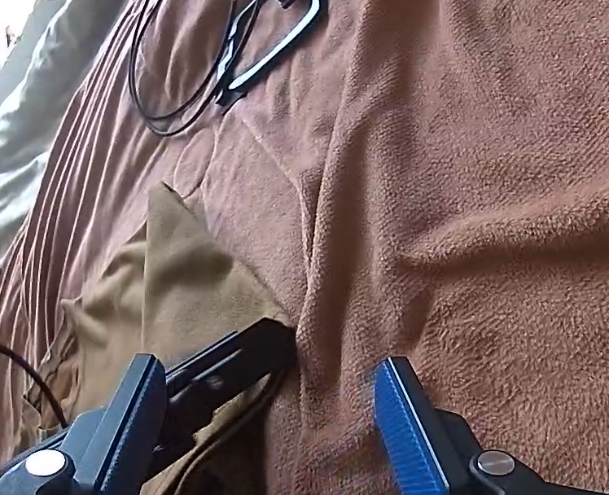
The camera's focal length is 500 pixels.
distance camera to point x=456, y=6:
20.3 centimeters.
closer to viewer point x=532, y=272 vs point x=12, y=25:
Point x=532, y=272.
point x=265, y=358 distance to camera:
20.3 centimeters.
